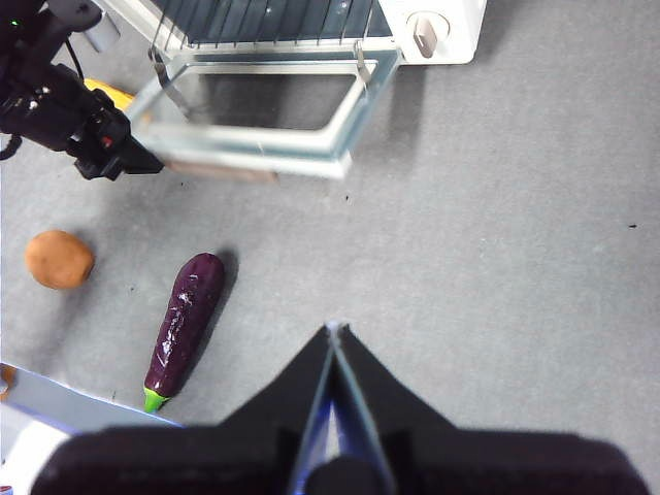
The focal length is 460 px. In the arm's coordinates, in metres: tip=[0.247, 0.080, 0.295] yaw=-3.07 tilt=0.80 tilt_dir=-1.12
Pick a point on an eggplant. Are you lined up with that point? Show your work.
Eggplant: at (200, 278)
Going straight down, the gripper lands at: (454, 393)
Offset right in the picture ≈ -0.238 m
Offset up in the picture ≈ 0.109 m
Picture right, in the arm's axes = (cos(yaw), sin(yaw)) = (cos(-3.07), sin(-3.07)) = (-0.997, -0.072)
Picture up, in the arm's axes = (-sin(yaw), cos(yaw)) = (0.072, -0.997)
Move = offset right × picture right + offset up × picture up = -0.238 × (-0.997, -0.072) + 0.109 × (0.072, -0.997) = (0.245, -0.092) m
New position = tip + move = (0.247, 0.080) + (0.245, -0.092) = (0.492, -0.012) m
Distance to move = √(0.245² + (-0.092)²) = 0.262 m
Lined up (within 0.02 m)? 0.262 ≥ 0.02, so no
